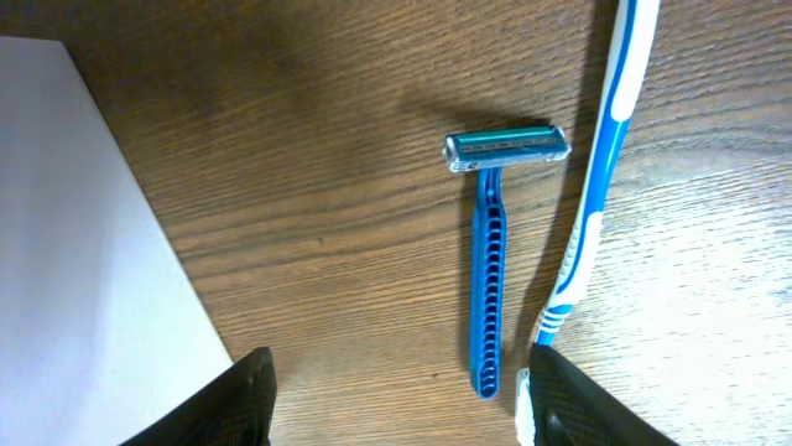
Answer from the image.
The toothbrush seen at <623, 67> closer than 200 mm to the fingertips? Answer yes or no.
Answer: yes
